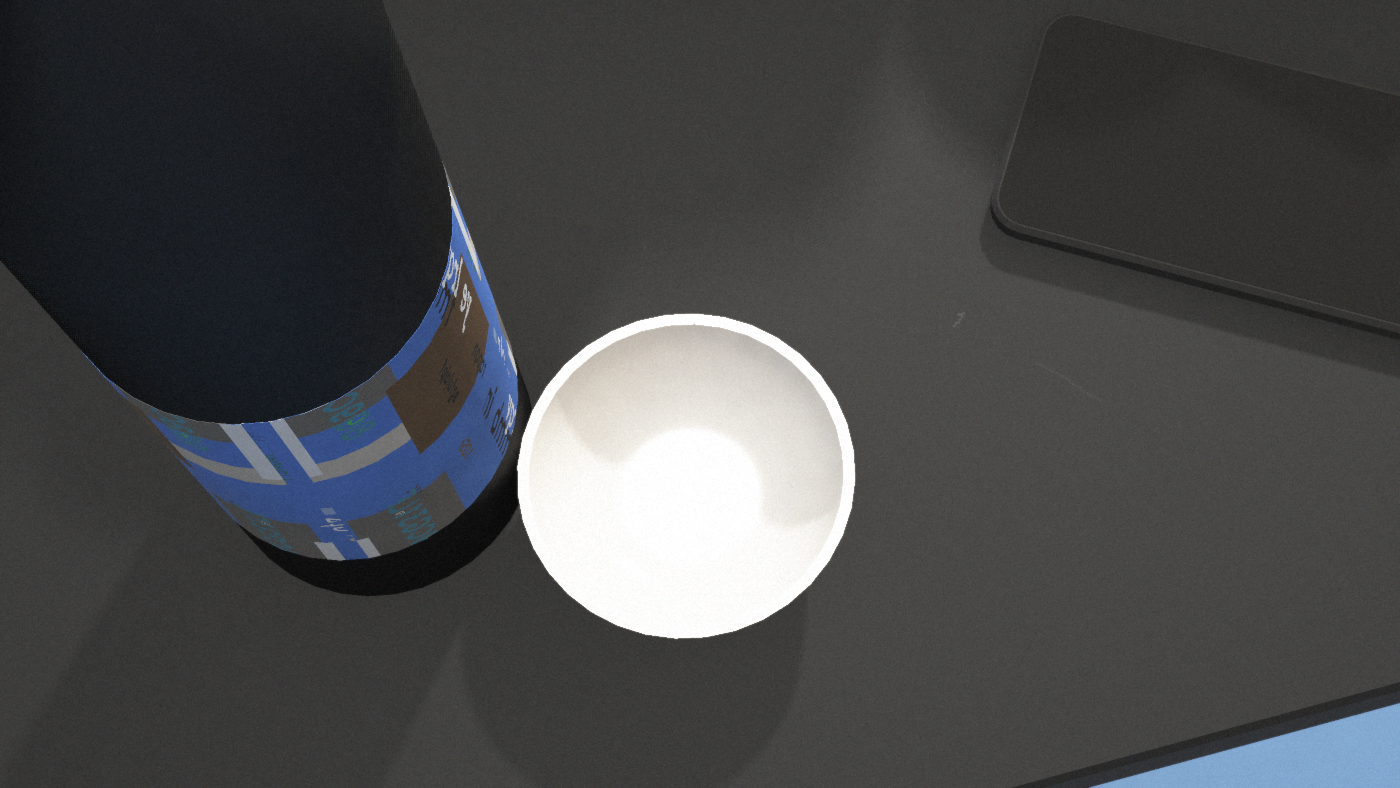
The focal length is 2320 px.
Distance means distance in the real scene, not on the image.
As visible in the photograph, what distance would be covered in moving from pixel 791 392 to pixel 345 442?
15.6 centimetres

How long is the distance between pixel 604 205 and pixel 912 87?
9.6 cm

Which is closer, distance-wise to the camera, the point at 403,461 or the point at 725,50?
the point at 403,461

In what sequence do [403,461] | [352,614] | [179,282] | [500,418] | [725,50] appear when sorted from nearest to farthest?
[179,282] → [403,461] → [500,418] → [352,614] → [725,50]

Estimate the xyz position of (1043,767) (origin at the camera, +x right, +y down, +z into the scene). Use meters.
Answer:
(0.091, 0.098, 0.612)

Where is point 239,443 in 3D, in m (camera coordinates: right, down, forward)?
(-0.100, 0.011, 0.502)

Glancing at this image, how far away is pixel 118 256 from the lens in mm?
409

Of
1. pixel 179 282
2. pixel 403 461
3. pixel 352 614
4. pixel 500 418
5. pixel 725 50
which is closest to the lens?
pixel 179 282

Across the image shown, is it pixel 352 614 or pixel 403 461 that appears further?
pixel 352 614

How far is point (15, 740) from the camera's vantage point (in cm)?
62.7

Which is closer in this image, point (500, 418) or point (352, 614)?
point (500, 418)

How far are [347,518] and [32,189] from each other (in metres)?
0.175

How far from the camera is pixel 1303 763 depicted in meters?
1.401

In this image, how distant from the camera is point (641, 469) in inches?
25.15

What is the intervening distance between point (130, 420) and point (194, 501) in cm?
3.1

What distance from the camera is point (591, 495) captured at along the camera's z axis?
2.084ft

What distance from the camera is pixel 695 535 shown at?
632 mm

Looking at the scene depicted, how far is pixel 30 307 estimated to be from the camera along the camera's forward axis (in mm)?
667

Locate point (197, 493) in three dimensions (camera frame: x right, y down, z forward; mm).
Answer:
(-140, 28, 647)

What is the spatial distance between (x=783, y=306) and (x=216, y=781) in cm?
20.3

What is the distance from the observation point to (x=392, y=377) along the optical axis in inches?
19.64

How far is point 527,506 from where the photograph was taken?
0.614m

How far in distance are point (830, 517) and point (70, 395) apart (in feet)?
0.721
